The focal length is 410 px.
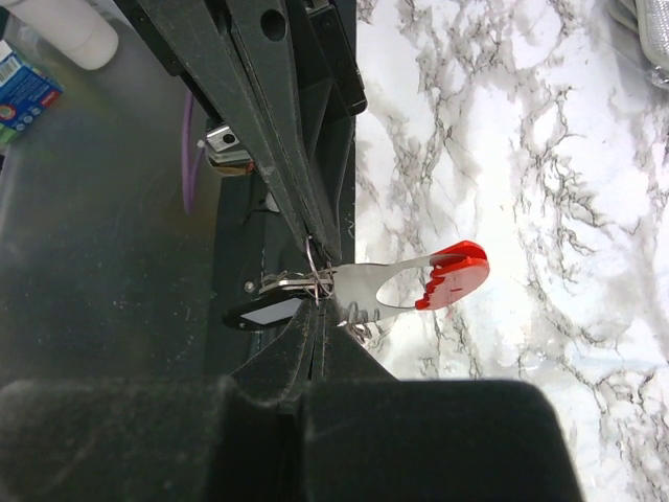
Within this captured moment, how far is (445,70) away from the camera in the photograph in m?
0.450

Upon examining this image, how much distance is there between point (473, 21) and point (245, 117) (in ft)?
1.399

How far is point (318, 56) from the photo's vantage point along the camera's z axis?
0.163 meters

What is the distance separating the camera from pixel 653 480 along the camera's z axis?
1.003ft

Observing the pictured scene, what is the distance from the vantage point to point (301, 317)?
0.121 meters

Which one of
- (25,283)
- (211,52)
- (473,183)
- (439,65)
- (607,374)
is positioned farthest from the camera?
(25,283)

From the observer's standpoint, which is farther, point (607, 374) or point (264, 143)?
point (607, 374)

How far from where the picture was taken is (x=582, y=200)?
1.225 ft

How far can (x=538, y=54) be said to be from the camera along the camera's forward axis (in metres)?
0.425

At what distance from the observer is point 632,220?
1.173ft

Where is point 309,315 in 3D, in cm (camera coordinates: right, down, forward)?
(-0.8, 1.9, 12.3)

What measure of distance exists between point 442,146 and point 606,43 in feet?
0.626

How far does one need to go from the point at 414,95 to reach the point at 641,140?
0.221m

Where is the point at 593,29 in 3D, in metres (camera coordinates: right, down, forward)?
(0.262, -0.229, 0.415)

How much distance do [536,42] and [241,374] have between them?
1.588ft

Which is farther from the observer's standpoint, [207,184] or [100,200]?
[100,200]

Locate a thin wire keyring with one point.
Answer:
(310, 263)

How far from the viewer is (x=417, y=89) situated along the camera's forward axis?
0.453 metres
